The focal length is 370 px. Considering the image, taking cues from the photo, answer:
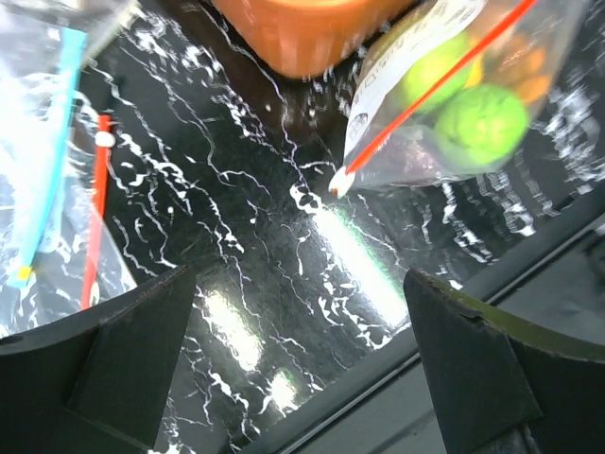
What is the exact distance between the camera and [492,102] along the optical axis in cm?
29.1

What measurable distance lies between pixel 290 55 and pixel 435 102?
13.9cm

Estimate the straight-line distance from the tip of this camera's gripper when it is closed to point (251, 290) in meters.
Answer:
0.26

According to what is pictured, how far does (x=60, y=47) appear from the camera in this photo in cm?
35.0

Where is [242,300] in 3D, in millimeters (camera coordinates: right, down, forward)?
(-67, 76, 403)

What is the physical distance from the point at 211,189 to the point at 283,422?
26.8 cm

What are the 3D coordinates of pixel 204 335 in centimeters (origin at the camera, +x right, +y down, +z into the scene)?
(-10.8, 11.4, 40.0)

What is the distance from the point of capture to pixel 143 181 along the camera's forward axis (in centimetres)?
40.0

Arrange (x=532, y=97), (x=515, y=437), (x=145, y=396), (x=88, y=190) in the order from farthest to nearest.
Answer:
(x=88, y=190) > (x=532, y=97) > (x=145, y=396) > (x=515, y=437)

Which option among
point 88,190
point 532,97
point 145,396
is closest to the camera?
point 145,396

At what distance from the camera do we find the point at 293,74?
39.6cm

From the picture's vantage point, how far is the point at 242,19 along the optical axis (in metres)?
0.33

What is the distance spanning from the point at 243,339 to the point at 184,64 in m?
0.31

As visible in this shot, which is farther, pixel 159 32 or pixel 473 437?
pixel 159 32

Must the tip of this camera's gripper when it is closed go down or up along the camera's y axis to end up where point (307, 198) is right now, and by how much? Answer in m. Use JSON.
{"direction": "up", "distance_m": 0.055}

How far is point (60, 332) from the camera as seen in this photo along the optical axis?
7.9 centimetres

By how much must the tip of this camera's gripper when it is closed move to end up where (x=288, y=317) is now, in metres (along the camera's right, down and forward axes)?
(-0.015, 0.076, 0.256)

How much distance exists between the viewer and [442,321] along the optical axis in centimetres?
11.0

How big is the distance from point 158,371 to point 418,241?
0.35 m

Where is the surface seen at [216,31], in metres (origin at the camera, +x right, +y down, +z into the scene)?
(-0.097, -0.221, 0.407)

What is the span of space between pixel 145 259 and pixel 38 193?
0.405 feet

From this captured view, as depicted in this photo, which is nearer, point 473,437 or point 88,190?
point 473,437

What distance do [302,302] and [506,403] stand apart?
1.114 ft

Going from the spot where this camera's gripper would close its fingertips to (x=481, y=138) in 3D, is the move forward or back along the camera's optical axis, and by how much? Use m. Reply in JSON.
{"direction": "forward", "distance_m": 0.144}

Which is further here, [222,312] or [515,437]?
[222,312]

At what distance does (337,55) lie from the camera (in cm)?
36.7

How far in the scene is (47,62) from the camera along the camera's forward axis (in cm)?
35.3
